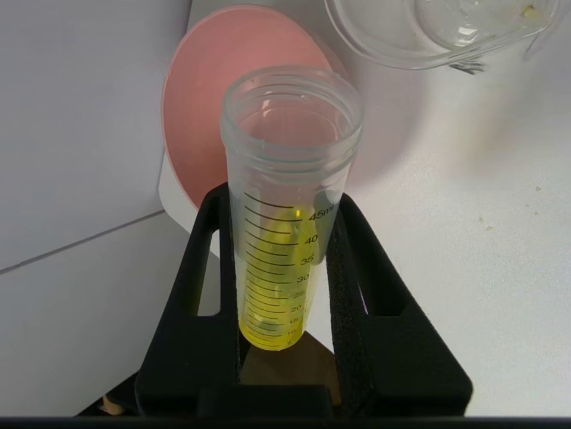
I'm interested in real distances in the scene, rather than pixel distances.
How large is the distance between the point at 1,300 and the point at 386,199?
339mm

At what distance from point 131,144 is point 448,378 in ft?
1.143

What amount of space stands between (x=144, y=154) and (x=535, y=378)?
36.6 cm

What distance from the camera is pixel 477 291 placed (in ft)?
0.895

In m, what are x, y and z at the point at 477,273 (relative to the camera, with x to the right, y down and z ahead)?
(0.126, 0.039, 0.269)

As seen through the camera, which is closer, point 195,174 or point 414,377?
point 414,377

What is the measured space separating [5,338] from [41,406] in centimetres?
16.6

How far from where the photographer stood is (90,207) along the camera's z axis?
0.351 m

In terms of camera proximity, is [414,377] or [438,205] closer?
[414,377]

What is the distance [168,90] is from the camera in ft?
0.883

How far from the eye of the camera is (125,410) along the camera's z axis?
762mm

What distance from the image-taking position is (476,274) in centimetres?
27.0

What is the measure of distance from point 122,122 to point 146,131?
3.3 centimetres

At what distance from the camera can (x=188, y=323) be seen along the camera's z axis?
0.077 m

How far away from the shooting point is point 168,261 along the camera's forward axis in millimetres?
530

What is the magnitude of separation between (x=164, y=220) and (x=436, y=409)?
438 mm

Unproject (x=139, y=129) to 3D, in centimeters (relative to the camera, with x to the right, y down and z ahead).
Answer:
(-14.0, -8.1, 35.3)

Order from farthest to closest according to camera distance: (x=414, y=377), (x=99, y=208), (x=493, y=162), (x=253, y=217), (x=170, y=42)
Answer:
(x=99, y=208), (x=170, y=42), (x=493, y=162), (x=253, y=217), (x=414, y=377)

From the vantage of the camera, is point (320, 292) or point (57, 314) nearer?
point (320, 292)

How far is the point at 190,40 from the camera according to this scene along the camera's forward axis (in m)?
0.246

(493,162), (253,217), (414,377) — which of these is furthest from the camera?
(493,162)

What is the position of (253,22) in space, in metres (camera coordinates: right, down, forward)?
(-0.020, -0.116, 0.231)

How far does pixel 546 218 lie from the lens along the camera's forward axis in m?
0.239
